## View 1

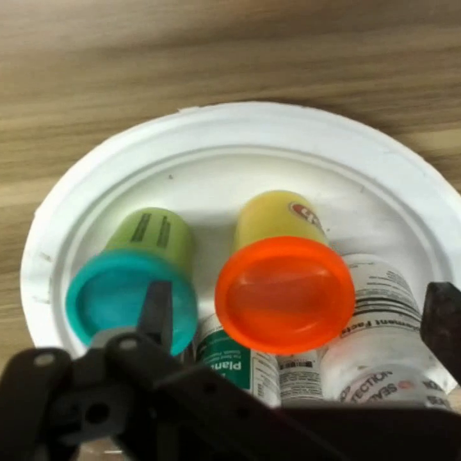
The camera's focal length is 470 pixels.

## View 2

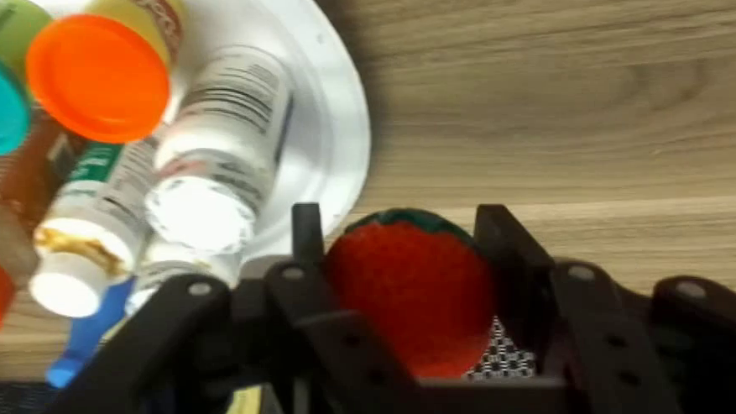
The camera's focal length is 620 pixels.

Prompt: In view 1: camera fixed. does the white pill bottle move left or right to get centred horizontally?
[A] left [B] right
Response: A

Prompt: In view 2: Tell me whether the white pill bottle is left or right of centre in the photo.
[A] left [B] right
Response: A

